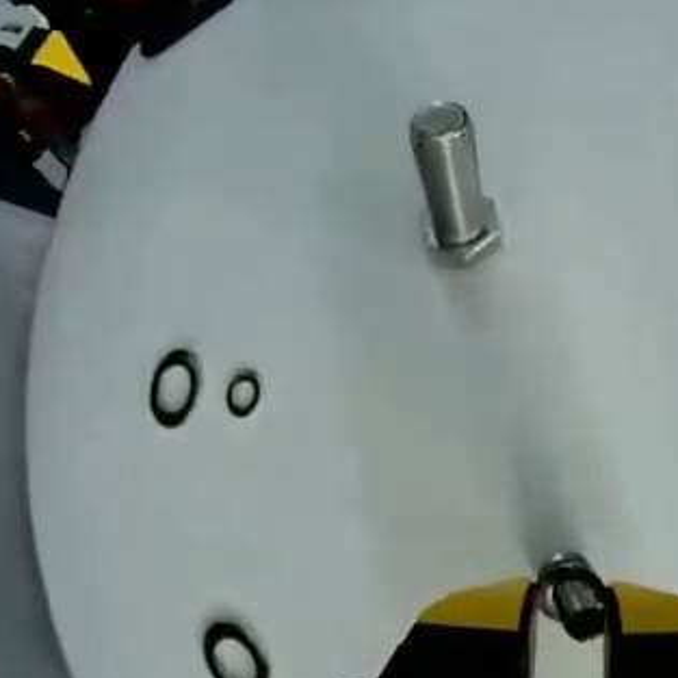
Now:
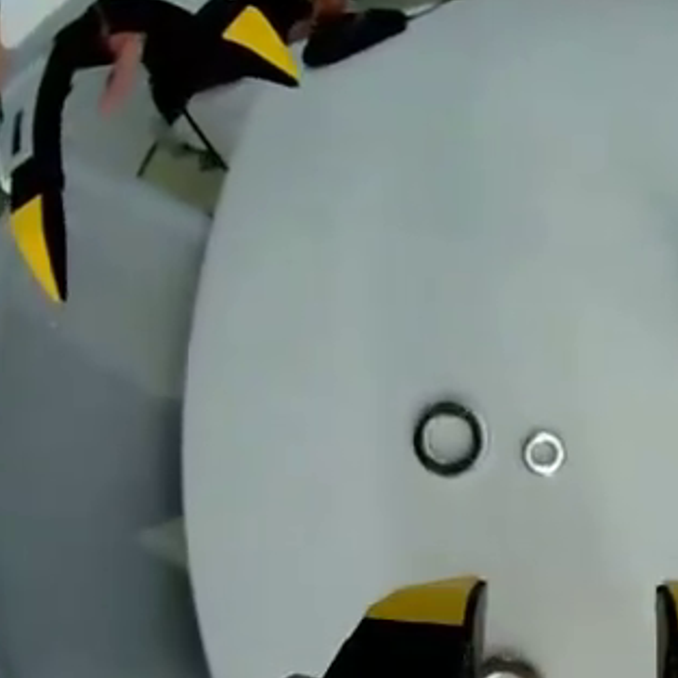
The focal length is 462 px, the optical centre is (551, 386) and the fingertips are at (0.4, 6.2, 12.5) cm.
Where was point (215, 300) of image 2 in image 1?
[50, 295]
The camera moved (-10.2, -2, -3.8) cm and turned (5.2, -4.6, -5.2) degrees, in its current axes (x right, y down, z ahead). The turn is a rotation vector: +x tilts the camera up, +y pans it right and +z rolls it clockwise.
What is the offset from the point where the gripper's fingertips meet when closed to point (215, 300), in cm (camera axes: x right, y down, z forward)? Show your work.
Same point in image 1: (50, 295)
Lens distortion: too large to triangulate
Estimated depth ≈ 23.0 cm
Right of the camera ≈ -21.1 cm
Down from the camera ≈ -5.5 cm
From the fingertips = (right, down, depth) - fingertips = (-21.1, -5.5, 23.0) - (0.4, 6.2, 12.5) = (-21.5, -11.7, 10.5) cm
Between the fingers? no
